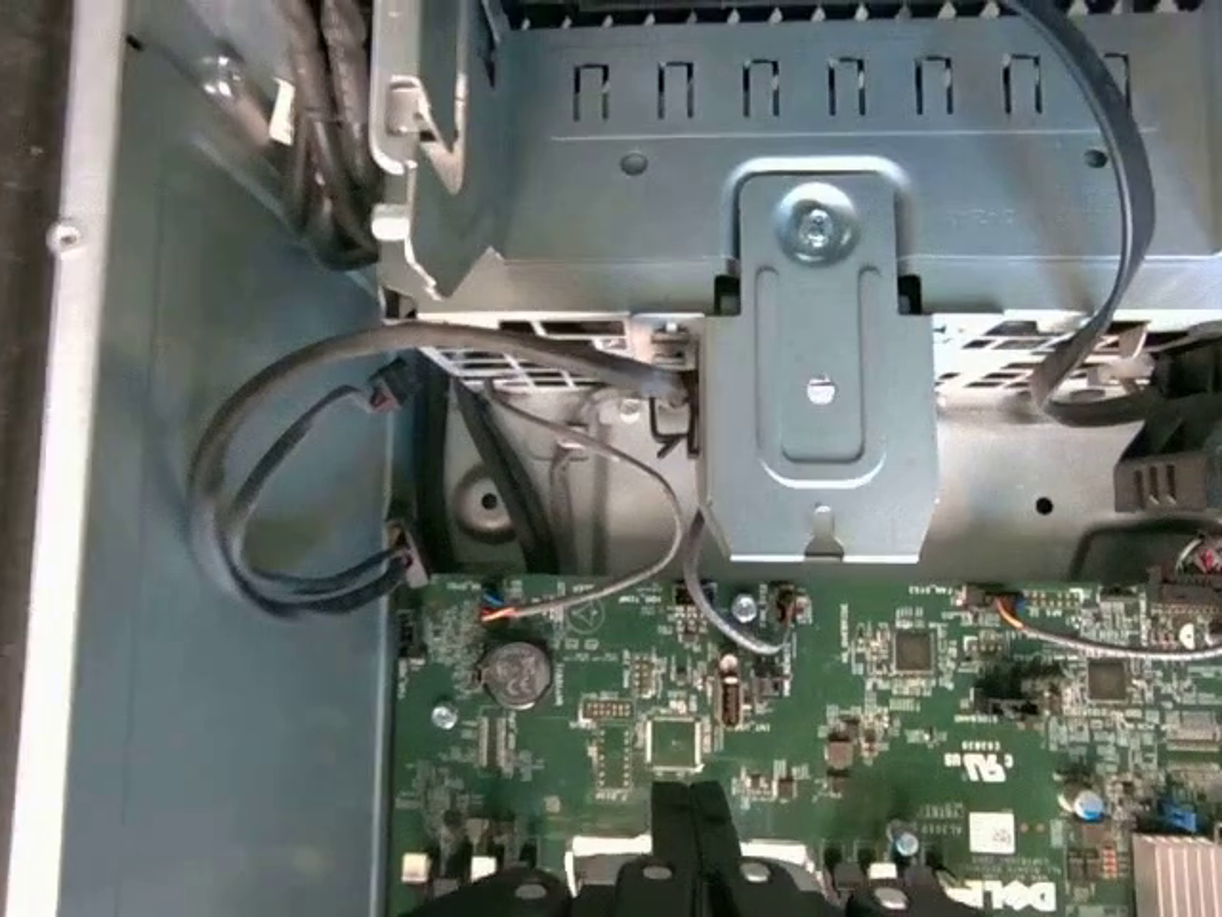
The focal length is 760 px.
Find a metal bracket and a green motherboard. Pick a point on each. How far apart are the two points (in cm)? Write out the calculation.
Metal bracket: pixel (816, 377), depth ≈ 16.0 cm
Green motherboard: pixel (913, 726), depth ≈ 23.1 cm
Difference across the image ≈ 11.1 cm
Depth difference = 23.1 − 16.0 = 7.1 cm
Straight-line distance = √(difference across the image² + depth difference²) = √(11.1² + 7.1²) = 13.2 cm
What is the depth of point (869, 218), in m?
0.163
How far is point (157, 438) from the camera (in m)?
0.130
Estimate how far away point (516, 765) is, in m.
0.237
